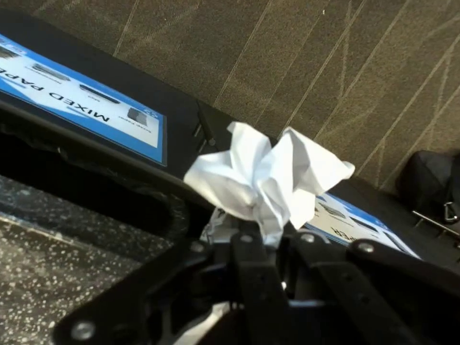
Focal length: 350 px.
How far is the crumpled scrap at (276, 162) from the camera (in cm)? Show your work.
Real span ≈ 4.5 cm
Endpoints: (236, 217), (299, 132)
Span in pixels = sqrt((299 - 236)^2 + (217 - 132)^2) = 106 px
Depth = focal length * real span / span in pixels = 350 * 4.5 / 106 = 14.9 cm
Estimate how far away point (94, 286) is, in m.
0.196
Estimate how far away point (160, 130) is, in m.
0.495
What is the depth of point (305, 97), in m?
1.047
